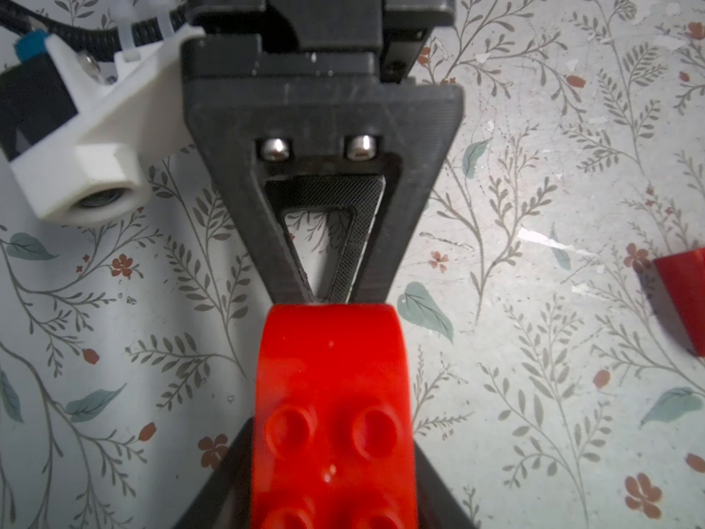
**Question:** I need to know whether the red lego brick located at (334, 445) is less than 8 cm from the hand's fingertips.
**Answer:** yes

